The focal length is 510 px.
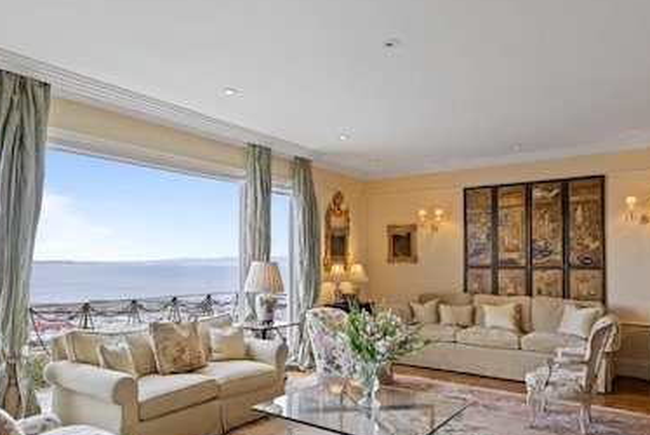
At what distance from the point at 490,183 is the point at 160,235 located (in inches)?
172

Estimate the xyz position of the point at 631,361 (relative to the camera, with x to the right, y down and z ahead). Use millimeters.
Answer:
(3498, 1675, 5961)

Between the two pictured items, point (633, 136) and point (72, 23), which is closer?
point (72, 23)

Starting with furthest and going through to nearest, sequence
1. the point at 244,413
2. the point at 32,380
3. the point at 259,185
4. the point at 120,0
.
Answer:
the point at 259,185 → the point at 244,413 → the point at 32,380 → the point at 120,0

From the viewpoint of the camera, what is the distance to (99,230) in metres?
4.53

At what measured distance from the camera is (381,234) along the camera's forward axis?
7.89 m

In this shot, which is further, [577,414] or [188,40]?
[577,414]

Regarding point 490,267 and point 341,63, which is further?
point 490,267

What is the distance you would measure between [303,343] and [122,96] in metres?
3.51

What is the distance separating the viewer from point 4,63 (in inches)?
136

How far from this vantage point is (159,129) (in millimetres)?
4794

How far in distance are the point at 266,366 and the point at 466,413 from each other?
1843 millimetres

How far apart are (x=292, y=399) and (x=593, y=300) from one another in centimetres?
444

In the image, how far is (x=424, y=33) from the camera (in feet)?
10.7

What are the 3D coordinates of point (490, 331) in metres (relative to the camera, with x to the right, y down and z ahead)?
(1.96, 1.38, 6.11)

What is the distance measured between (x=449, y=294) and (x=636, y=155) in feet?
8.76

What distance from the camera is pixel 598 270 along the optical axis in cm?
623

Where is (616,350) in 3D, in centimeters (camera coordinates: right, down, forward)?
(308, 144, 553)

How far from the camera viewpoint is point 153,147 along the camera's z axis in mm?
4720

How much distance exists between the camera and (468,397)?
503 cm

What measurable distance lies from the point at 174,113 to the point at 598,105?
3759 millimetres

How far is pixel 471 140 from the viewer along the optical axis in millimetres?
5987

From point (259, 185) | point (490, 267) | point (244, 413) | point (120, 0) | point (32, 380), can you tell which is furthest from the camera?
point (490, 267)
